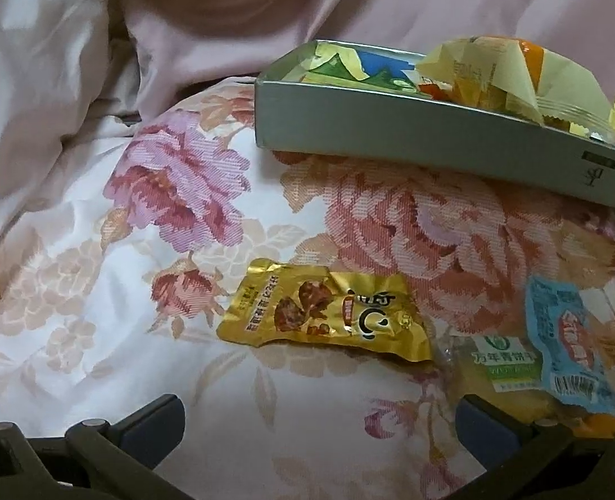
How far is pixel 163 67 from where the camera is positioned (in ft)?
1.057

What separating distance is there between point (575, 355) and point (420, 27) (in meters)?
0.440

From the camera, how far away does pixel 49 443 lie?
0.254 ft

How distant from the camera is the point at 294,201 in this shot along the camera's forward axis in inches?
9.88

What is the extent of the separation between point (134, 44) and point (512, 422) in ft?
1.256

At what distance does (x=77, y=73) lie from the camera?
0.860ft

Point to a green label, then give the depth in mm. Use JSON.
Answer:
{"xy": [497, 369], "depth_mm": 163}

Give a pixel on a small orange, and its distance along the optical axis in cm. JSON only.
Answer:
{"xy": [601, 422], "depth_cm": 14.3}

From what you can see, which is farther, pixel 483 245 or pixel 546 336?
pixel 483 245

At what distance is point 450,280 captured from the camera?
0.766 feet

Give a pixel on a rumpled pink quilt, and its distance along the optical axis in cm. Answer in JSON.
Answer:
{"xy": [7, 79], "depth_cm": 19.3}

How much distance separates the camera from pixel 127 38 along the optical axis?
1.066 feet

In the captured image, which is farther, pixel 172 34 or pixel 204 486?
pixel 172 34

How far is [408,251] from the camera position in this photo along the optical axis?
0.241 m

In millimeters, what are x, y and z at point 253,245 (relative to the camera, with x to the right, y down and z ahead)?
(-32, -3, 249)

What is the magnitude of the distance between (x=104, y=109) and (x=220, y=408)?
0.300 m

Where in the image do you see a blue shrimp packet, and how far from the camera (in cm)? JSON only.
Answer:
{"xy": [568, 342], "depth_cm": 17.9}

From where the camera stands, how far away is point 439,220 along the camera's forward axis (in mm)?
239

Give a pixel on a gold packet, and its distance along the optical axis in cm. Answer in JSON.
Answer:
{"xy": [324, 311], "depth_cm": 20.5}

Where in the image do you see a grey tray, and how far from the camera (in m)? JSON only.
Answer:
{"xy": [484, 151], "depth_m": 0.192}

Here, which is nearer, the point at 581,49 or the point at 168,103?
the point at 168,103

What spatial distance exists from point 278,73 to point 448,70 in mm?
118

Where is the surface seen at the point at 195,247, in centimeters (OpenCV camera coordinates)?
(-6.5, -0.2, 24.1)
